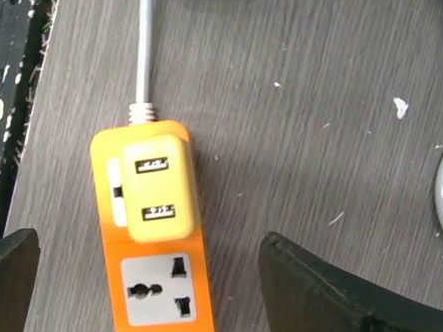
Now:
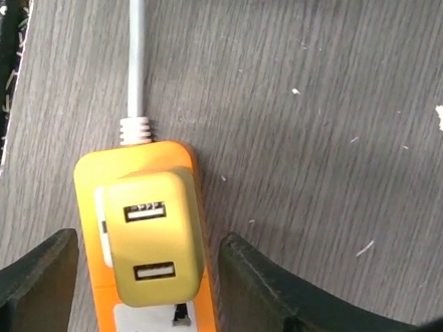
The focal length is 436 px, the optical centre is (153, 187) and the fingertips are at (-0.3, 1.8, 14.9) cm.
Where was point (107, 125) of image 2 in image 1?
[118, 111]
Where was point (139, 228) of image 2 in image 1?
[146, 179]
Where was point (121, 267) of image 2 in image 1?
[131, 209]
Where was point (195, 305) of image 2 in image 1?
[190, 258]
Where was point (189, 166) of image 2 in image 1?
[187, 141]
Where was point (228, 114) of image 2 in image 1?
[220, 103]
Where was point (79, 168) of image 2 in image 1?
[94, 144]
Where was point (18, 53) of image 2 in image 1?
[41, 52]
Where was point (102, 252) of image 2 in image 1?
[113, 213]
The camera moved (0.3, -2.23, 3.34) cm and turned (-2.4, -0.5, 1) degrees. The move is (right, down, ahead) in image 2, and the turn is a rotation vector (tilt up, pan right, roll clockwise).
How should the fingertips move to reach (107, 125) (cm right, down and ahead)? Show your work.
Same point in image 1: (118, 111)
Lens distortion: small
Without the rotation = (118, 111) rotated by (2.4, 0.5, -1) degrees = (120, 93)
Shift in y = 93 − 125 = -32 px
Pixels from centre = 93 − 187 = -94 px
Depth = (focal length × move down − pixels from centre × move ahead) / shift = (436 × (-2.23) − (-94) × 3.34) / (-32) = (-972.28 − (-313.96)) / (-32) = -658.32 / (-32) = 20.6 cm
Right of the camera = (x − centre x) × depth / focal length = (107 − 153) × 20.6 / 436 = -2.2 cm
Down from the camera = (y − centre y) × depth / focal length = (125 − 187) × 20.6 / 436 = -2.9 cm
Offset = (right, down, depth) − fingertips = (-2.2, -2.9, 20.6) − (-0.3, 1.8, 14.9) = (-1.9, -4.7, 5.7) cm
Between the fingers? no
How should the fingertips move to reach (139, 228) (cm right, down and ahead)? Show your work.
Same point in image 1: (146, 179)
Lens distortion: small
Without the rotation = (146, 179) rotated by (2.4, 0.5, -1) degrees = (149, 161)
Shift in y = 161 − 228 = -67 px
Pixels from centre = 161 − 187 = -26 px
Depth = (focal length × move down − pixels from centre × move ahead) / shift = (436 × (-2.23) − (-26) × 3.34) / (-67) = (-972.28 − (-86.84)) / (-67) = -885.44 / (-67) = 13.2 cm
Right of the camera = (x − centre x) × depth / focal length = (139 − 153) × 13.2 / 436 = -0.4 cm
Down from the camera = (y − centre y) × depth / focal length = (228 − 187) × 13.2 / 436 = 1.2 cm
Offset = (right, down, depth) − fingertips = (-0.4, 1.2, 13.2) − (-0.3, 1.8, 14.9) = (-0.1, -0.6, -1.7) cm
Between the fingers? maybe
